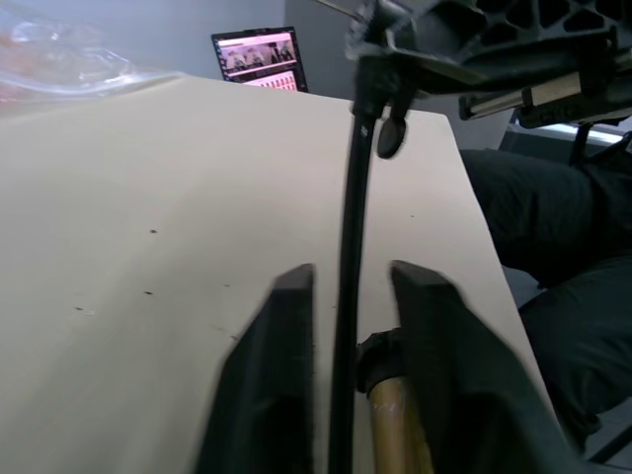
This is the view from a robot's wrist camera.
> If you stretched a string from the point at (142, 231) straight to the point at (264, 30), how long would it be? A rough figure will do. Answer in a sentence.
The segment joining the point at (142, 231) and the point at (264, 30) has a length of 76 cm.
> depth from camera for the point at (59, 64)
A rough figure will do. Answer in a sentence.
The point at (59, 64) sits 46 cm from the camera.
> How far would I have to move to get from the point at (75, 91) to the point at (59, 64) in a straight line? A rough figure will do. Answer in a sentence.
The straight-line distance between the point at (75, 91) and the point at (59, 64) is 6 cm.
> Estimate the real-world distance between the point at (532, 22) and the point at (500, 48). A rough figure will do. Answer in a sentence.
From the point at (532, 22) to the point at (500, 48) it is 1 cm.
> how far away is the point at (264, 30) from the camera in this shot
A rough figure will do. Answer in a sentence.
The point at (264, 30) sits 86 cm from the camera.
